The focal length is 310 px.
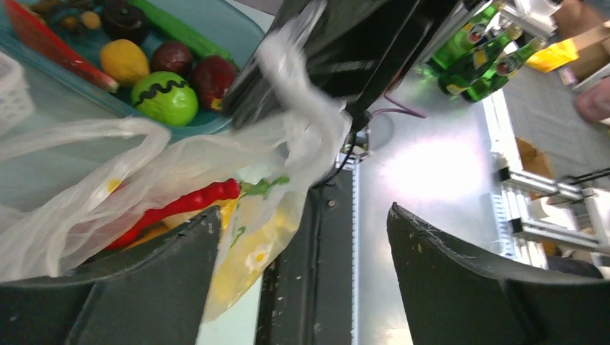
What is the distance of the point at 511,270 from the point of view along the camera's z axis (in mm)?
72

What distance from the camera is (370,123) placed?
0.62 m

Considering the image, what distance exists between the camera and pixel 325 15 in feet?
0.40

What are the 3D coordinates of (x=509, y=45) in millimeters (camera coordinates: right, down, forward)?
(464, -292, 703)

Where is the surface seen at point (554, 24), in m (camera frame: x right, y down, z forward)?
(0.889, -0.537, 1.104)

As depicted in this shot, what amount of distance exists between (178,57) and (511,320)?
1.602 ft

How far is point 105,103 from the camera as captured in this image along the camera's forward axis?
35.5 centimetres

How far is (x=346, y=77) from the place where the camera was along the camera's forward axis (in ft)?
0.52

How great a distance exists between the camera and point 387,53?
147 mm

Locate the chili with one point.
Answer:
(183, 205)

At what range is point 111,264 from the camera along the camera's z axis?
8.0 centimetres

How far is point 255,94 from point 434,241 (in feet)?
0.29

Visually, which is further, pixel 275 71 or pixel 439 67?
pixel 439 67

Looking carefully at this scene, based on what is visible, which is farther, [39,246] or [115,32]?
[115,32]

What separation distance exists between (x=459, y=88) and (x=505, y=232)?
0.34m

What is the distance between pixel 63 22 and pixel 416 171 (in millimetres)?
623

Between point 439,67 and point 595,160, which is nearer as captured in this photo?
point 439,67

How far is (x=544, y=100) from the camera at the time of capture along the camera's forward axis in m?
2.69
